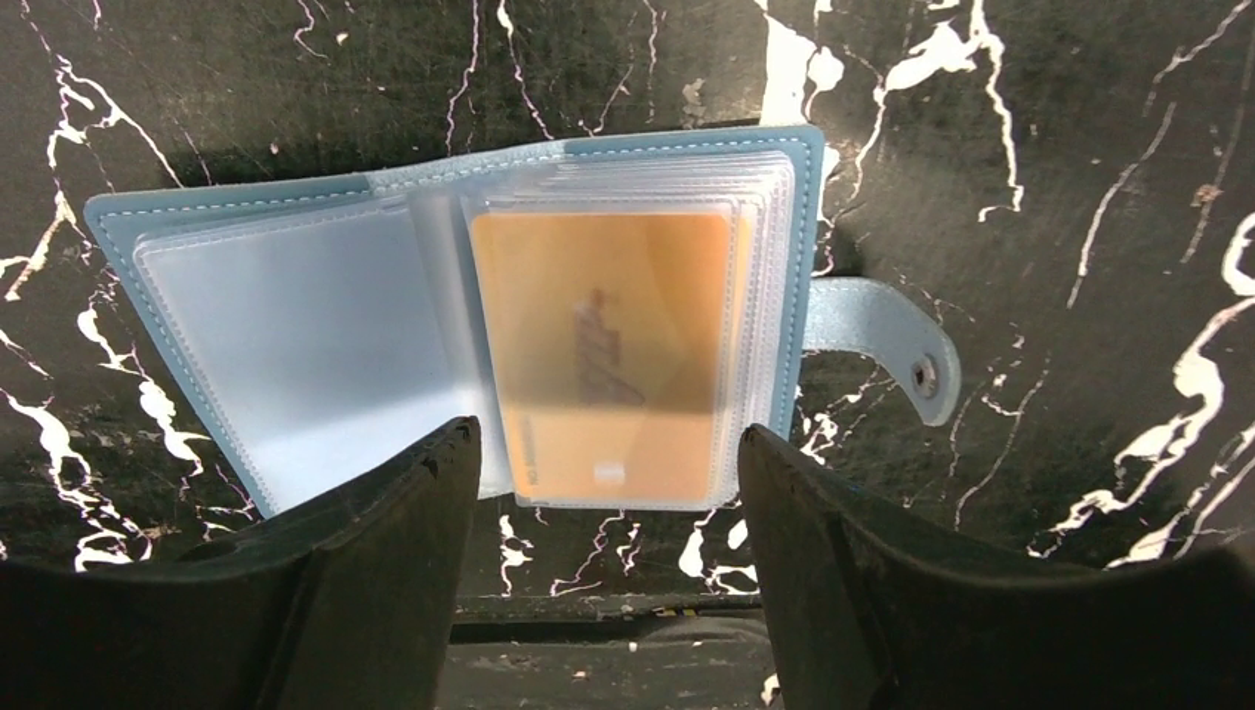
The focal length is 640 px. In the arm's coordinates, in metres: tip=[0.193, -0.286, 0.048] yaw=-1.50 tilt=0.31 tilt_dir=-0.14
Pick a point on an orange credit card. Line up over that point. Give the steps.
Orange credit card: pixel (607, 355)
Where the gripper would land: (603, 403)
Offset right in the image ≈ 0.001 m
Offset up in the image ≈ 0.014 m
Image right, in the arm's axes = (cos(yaw), sin(yaw)) = (cos(-1.50), sin(-1.50)) = (0.071, -0.997)
Image up, in the arm's axes = (-sin(yaw), cos(yaw)) = (0.997, 0.071)
Move = offset right * image right + offset up * image up = 0.001 * (0.071, -0.997) + 0.014 * (0.997, 0.071) = (0.014, 0.000) m
Target = tip + move = (0.193, -0.286) + (0.014, 0.000) = (0.207, -0.286) m
Distance to move = sqrt(0.014^2 + 0.000^2) = 0.014 m
Already lined up (within 0.02 m)? 0.014 < 0.02, so yes
